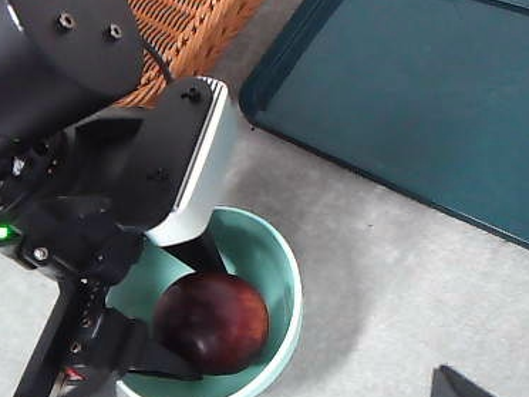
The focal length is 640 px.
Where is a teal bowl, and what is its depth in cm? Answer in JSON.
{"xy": [255, 251], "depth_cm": 37.5}
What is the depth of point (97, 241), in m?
0.280
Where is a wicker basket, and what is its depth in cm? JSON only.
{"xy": [211, 19], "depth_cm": 43.4}
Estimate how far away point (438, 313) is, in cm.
36.9
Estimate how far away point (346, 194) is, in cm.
41.8
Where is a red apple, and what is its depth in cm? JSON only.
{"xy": [211, 318], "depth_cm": 33.1}
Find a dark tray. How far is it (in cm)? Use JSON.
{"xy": [521, 114], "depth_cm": 40.2}
